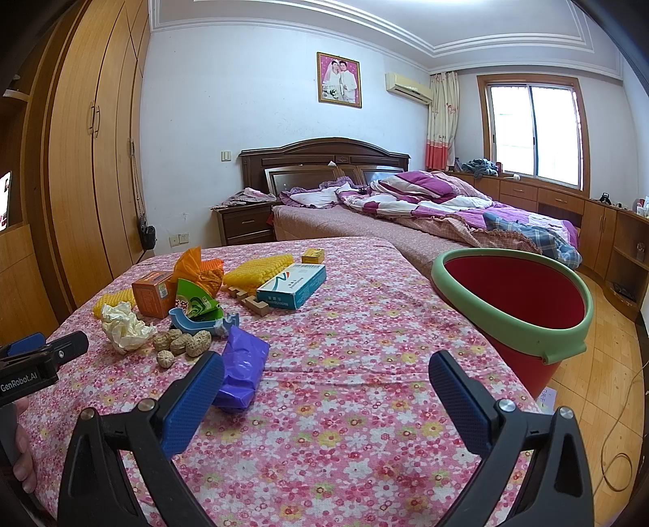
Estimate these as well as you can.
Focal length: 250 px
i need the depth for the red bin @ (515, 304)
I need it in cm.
34.4

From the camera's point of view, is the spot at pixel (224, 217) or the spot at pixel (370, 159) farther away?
spot at pixel (370, 159)

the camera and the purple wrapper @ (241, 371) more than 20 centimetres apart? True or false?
False.

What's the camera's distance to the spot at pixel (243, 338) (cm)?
18.4

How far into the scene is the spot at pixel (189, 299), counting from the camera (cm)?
25.8

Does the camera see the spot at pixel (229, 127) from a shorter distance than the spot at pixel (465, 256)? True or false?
False.

